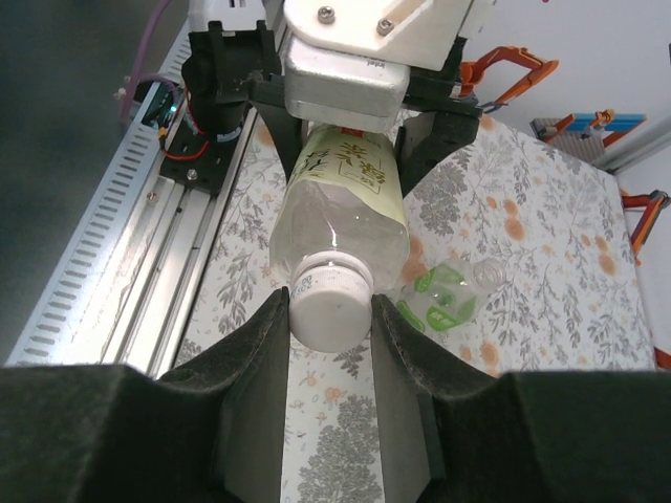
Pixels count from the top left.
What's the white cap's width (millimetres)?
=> 27 millimetres
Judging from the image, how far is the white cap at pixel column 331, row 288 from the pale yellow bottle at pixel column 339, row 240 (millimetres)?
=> 35 millimetres
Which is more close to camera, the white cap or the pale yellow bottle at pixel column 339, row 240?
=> the white cap
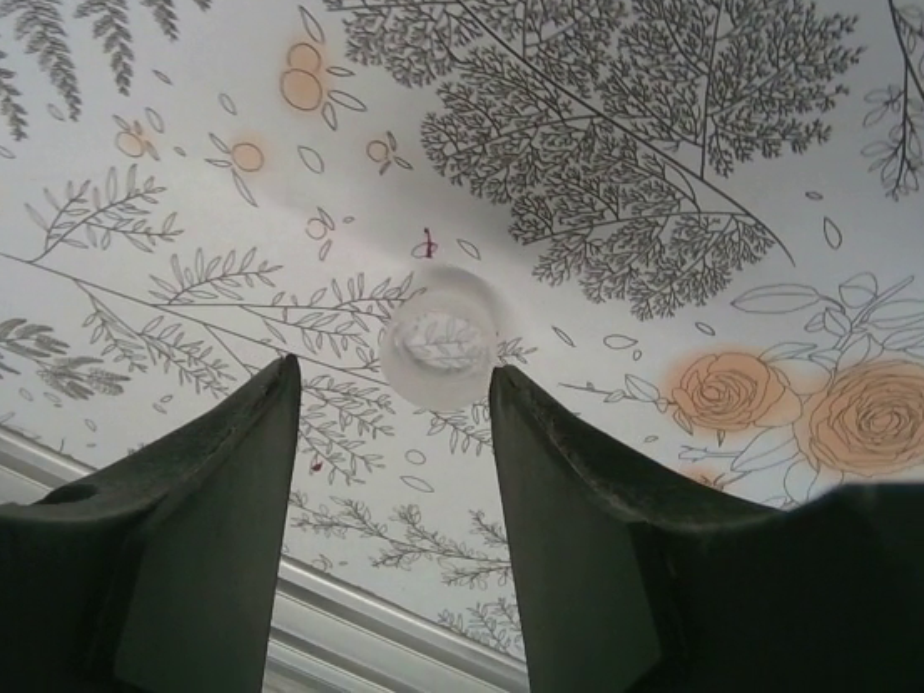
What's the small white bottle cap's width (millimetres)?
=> 32 millimetres
